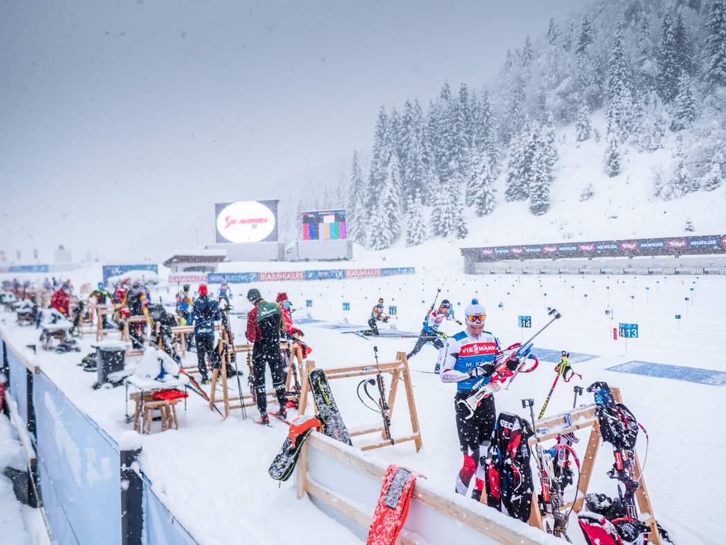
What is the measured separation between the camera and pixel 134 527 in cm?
291

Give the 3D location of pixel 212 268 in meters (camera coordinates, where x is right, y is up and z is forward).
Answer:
(-17.30, 0.44, 48.56)

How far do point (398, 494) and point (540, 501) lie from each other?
1.55m

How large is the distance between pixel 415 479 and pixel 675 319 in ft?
60.6

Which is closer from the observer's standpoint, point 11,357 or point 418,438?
point 418,438

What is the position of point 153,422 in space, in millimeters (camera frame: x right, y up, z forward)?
(-3635, -2614, 7336)

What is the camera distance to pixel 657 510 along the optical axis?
4516mm

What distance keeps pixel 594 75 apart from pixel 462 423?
284 ft

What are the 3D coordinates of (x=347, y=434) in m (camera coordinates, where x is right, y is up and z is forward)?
(-0.17, -1.76, 4.57)

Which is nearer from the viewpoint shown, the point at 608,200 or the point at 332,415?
the point at 332,415

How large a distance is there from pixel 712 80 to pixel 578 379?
239 ft

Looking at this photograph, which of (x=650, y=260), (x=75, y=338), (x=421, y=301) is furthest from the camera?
(x=650, y=260)

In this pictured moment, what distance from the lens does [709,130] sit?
53.2 m

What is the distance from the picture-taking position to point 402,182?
76.1m

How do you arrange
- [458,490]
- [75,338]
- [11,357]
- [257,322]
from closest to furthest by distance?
[458,490] < [257,322] < [11,357] < [75,338]

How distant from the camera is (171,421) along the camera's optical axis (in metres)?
7.05

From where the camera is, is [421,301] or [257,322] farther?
[421,301]

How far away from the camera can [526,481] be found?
3.08 meters

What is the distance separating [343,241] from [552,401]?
50884mm

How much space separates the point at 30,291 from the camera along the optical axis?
28.1 m

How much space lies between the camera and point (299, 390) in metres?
7.89

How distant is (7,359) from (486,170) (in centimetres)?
6263

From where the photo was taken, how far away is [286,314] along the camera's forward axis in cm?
903
